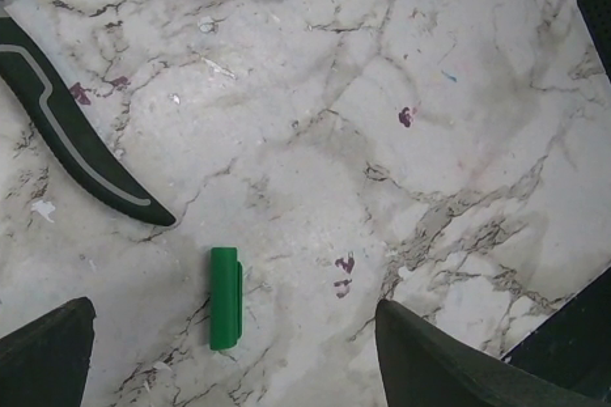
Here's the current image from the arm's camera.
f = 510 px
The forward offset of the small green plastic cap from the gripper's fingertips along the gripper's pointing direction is 1.8 inches.
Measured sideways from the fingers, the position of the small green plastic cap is 0.2 inches to the left.
